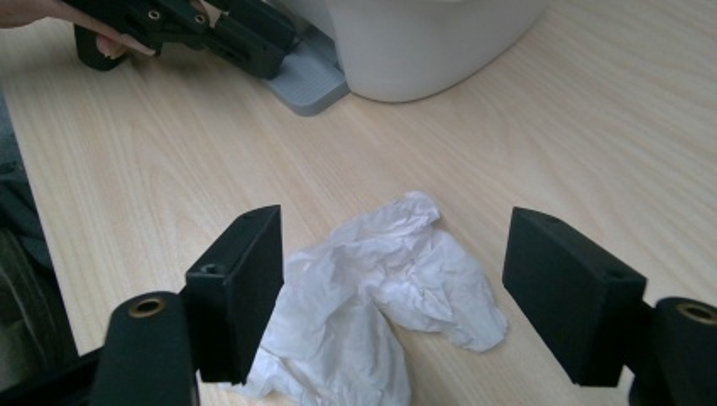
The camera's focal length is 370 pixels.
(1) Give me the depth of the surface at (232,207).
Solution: 20.5cm.
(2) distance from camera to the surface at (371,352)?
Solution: 16.2cm.
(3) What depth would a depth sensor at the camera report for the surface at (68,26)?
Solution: 29.4cm.
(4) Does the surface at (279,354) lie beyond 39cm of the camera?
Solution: No.
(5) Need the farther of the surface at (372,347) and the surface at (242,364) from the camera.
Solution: The surface at (372,347).
